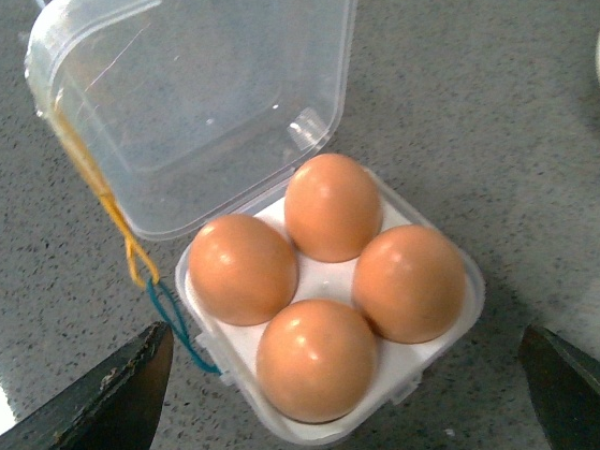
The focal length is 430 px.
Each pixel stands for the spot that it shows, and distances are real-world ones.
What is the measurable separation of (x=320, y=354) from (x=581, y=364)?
0.231ft

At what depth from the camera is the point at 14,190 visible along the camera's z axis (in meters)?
0.26

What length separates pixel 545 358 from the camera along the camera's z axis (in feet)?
0.29

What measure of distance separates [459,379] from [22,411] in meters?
0.19

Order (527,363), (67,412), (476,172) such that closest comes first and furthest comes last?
(67,412)
(527,363)
(476,172)

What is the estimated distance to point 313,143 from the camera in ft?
0.66

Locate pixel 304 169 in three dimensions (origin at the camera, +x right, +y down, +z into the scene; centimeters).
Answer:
(0.2, -2.3, 17.5)

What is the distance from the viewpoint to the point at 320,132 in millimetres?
198

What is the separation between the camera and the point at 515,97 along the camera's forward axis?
10.68 inches

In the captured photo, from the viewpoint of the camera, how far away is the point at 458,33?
31.5 centimetres

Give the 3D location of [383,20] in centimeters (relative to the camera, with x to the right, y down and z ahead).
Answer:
(6.5, -15.7, 33.3)

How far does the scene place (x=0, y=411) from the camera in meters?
0.19

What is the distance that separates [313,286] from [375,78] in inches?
7.03

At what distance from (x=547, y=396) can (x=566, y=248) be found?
5.75 inches

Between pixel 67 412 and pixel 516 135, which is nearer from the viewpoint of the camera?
pixel 67 412

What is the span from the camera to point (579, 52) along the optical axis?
29.0 cm

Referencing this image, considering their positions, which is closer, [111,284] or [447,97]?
[111,284]

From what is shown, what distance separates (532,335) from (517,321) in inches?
4.20

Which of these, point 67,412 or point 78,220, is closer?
point 67,412

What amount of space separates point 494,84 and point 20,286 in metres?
0.31

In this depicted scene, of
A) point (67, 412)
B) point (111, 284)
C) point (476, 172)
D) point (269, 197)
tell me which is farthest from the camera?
point (476, 172)

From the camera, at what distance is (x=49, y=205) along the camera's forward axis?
0.25m

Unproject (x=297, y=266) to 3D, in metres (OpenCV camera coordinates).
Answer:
(-0.001, 0.018, 0.179)
